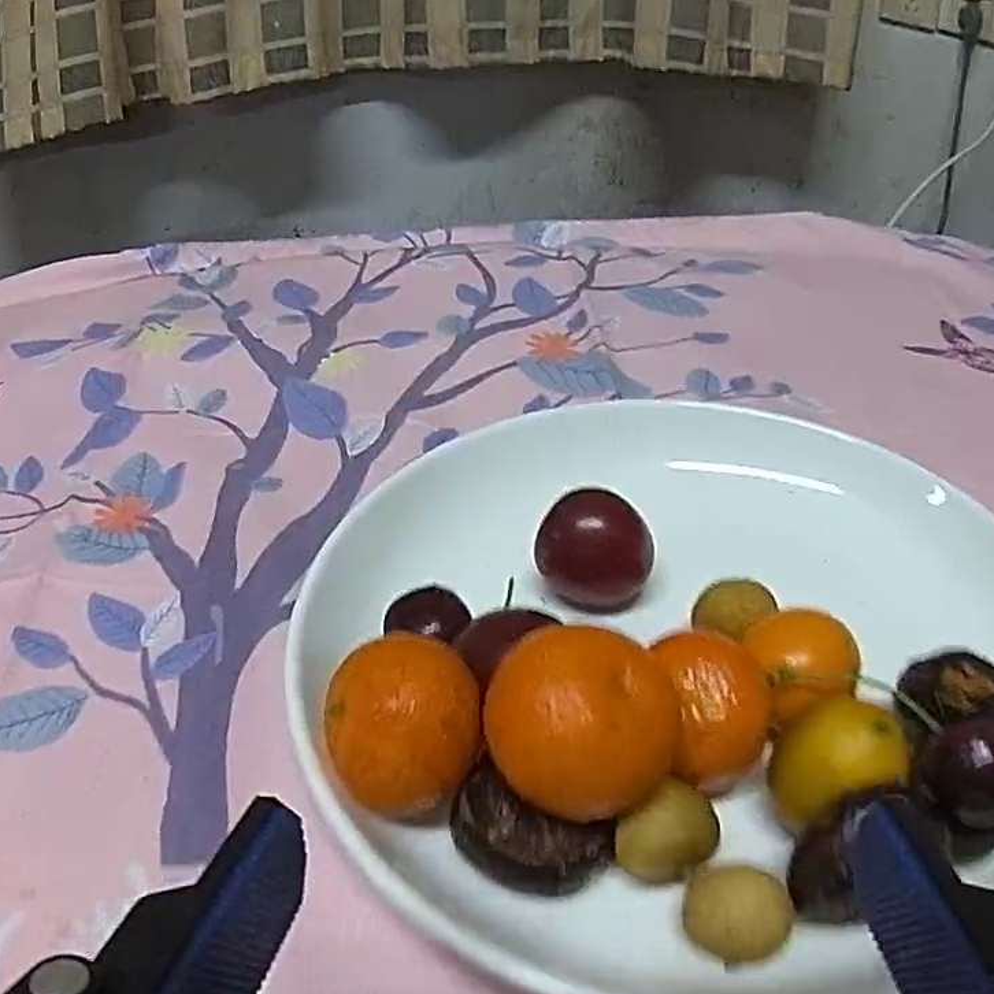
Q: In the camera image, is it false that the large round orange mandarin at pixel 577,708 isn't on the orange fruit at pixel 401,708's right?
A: yes
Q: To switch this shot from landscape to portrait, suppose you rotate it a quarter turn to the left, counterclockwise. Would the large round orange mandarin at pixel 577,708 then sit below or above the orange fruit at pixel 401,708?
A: above
